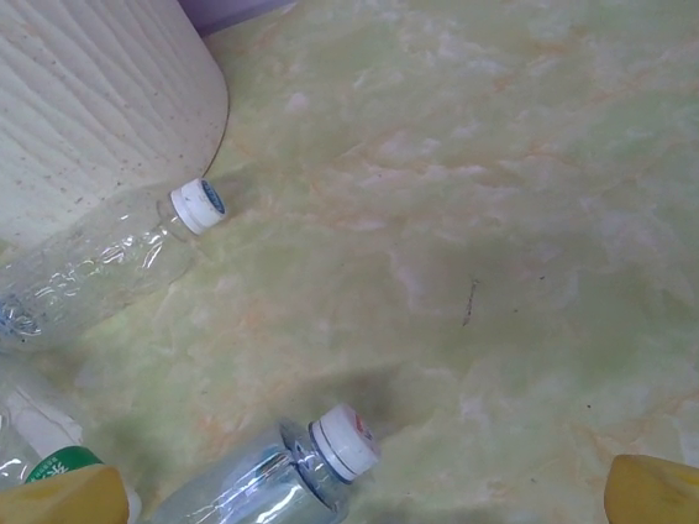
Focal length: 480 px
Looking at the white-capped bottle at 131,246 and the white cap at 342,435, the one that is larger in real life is the white-capped bottle.
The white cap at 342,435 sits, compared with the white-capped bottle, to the right in the photo.
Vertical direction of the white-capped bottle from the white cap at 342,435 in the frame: up
